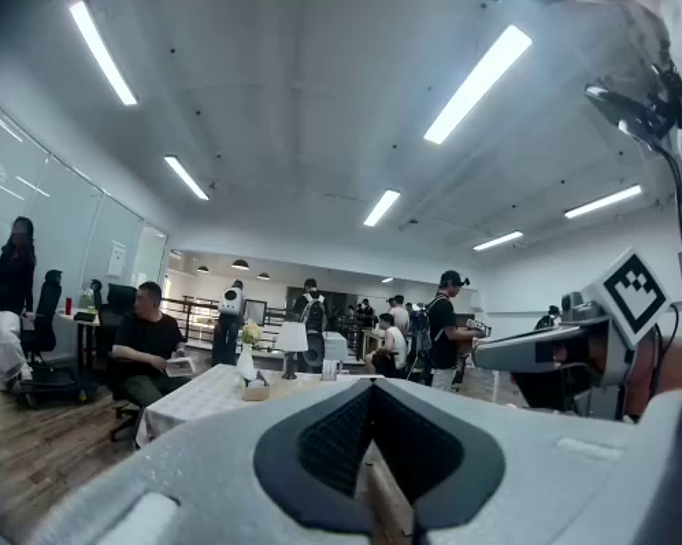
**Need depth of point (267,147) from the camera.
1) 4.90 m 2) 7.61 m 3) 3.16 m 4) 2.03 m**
3)

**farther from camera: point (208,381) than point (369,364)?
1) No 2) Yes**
1)

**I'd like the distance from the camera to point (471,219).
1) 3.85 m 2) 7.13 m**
1)

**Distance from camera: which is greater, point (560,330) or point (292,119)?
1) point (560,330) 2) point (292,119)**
2)

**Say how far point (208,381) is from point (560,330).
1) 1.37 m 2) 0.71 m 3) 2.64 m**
1)

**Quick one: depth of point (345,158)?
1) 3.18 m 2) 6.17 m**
1)

